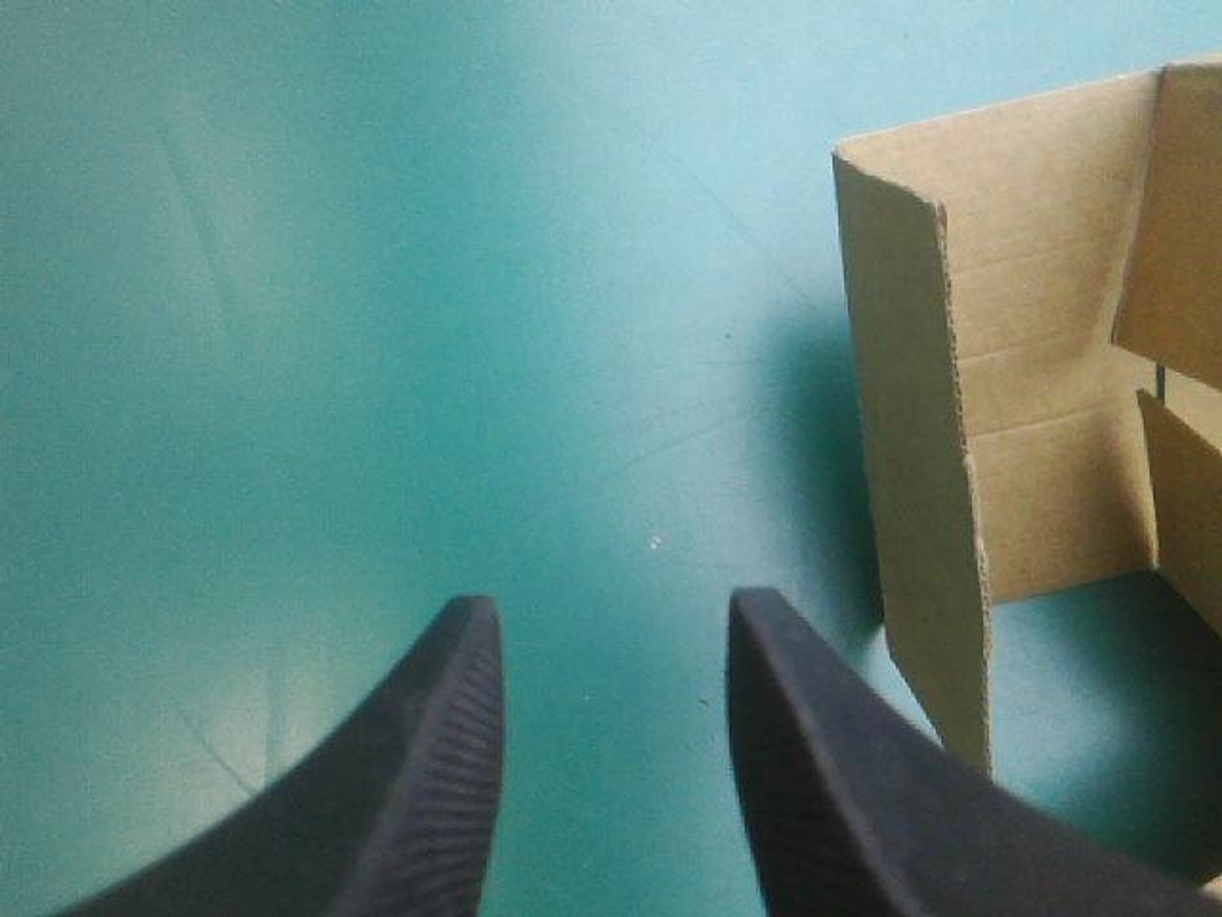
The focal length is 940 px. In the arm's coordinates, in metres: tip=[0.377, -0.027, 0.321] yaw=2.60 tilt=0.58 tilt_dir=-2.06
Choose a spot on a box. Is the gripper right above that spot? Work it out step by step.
Box: at (1033, 239)
Going straight down, the gripper lands at: (632, 631)
Offset right in the picture ≈ 0.131 m
Offset up in the picture ≈ 0.120 m
Picture right, in the arm's axes = (cos(yaw), sin(yaw)) = (cos(2.60), sin(2.60)) = (-0.857, 0.516)
Picture up, in the arm's axes = (-sin(yaw), cos(yaw)) = (-0.516, -0.857)
Move = offset right × picture right + offset up × picture up = 0.131 × (-0.857, 0.516) + 0.120 × (-0.516, -0.857) = (-0.174, -0.035) m
Goal = tip + move = (0.377, -0.027) + (-0.174, -0.035) = (0.203, -0.062) m
Distance to move = √((-0.174)² + (-0.035)²) = 0.177 m
Lined up (within 0.02 m)? 0.177 ≥ 0.02, so no
